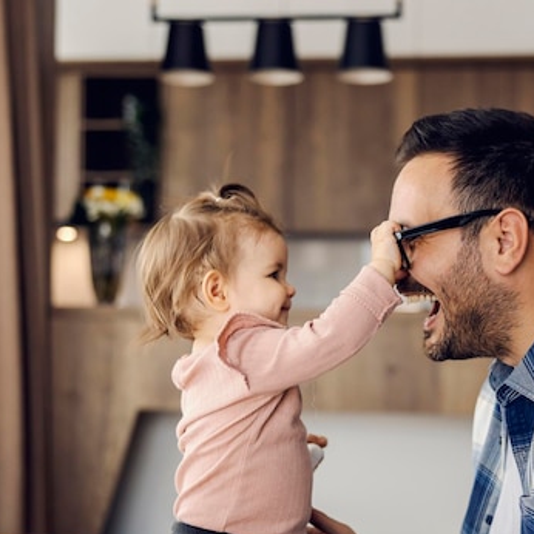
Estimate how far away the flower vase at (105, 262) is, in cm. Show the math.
Opposite edges: (107, 221), (107, 304)
True size ≈ 30.4 cm
Apparent size = 304 - 221 = 83 px
Focal length ≈ 1090 px
Depth = focal length · true size / apparent size = 1090 · 30.4 / 83 = 399.2 cm
